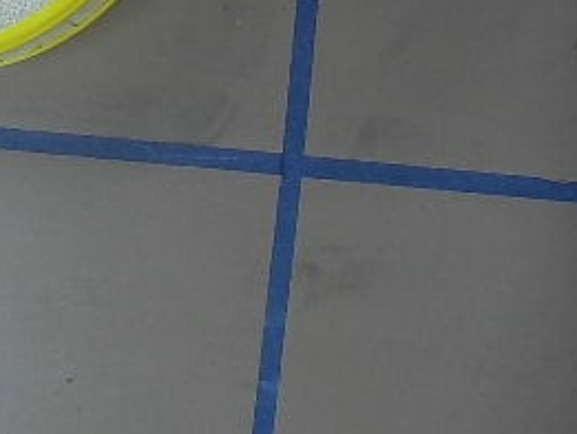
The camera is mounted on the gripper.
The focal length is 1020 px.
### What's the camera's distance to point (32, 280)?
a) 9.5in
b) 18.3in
b

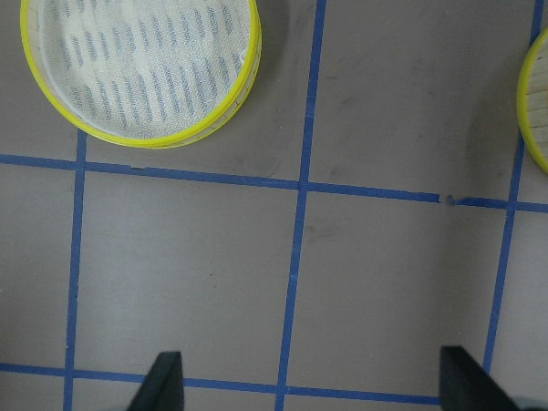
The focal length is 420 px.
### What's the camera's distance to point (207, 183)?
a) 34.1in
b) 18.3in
b

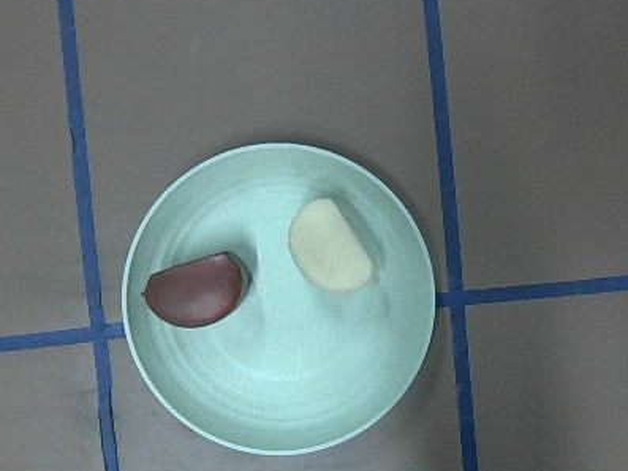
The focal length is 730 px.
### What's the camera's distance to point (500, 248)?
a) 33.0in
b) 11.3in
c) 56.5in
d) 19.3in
d

